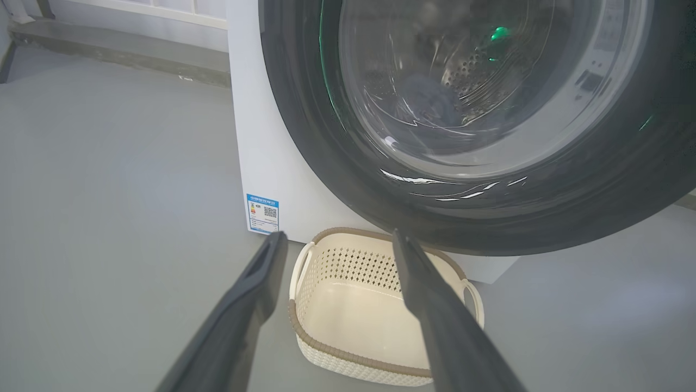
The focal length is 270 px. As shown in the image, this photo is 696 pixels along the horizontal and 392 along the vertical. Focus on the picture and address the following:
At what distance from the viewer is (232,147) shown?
814 mm

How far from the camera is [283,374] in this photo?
0.423m

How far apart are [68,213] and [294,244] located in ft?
1.620

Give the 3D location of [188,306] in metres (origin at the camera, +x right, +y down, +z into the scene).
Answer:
(-0.279, 0.206, 0.470)

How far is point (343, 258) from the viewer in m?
0.537

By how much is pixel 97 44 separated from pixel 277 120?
3.759 ft

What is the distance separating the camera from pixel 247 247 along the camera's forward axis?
0.584 metres

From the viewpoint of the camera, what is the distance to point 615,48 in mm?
305

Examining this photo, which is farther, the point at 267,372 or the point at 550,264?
the point at 550,264

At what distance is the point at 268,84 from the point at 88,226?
517mm

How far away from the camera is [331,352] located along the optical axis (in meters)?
0.340

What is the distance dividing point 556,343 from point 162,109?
4.124ft

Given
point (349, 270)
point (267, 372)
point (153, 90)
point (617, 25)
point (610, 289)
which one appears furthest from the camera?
point (153, 90)

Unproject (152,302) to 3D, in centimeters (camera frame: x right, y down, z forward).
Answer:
(-34.1, 19.8, 46.3)

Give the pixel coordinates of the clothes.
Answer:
[429,103]

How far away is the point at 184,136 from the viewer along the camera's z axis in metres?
0.820

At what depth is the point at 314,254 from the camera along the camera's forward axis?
472 mm

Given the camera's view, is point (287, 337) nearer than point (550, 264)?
Yes
